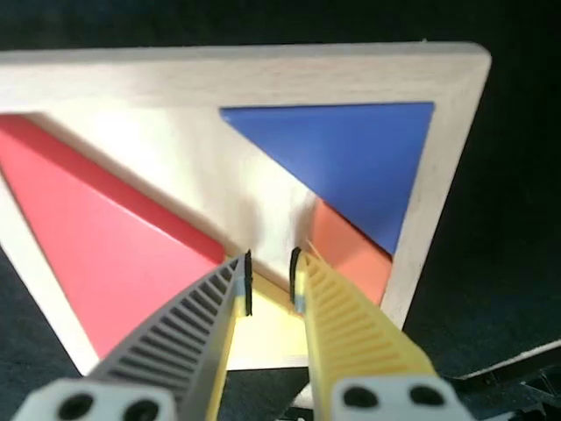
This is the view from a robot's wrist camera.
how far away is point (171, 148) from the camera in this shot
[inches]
4.3 in
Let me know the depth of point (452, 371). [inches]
7.5 in
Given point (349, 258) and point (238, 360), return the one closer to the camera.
point (349, 258)
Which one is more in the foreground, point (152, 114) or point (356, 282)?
point (152, 114)
